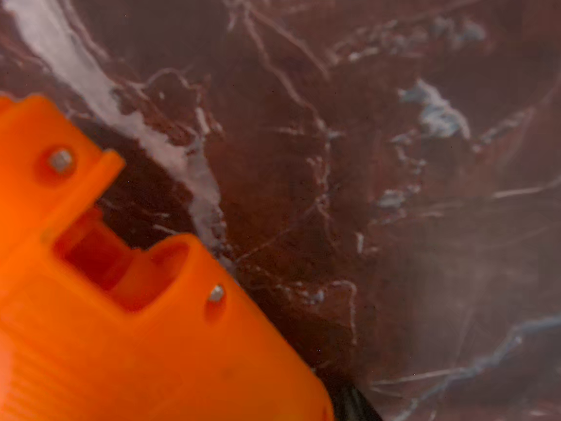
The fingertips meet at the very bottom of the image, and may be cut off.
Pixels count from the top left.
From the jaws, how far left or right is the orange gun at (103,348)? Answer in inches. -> left by 0.9 inches
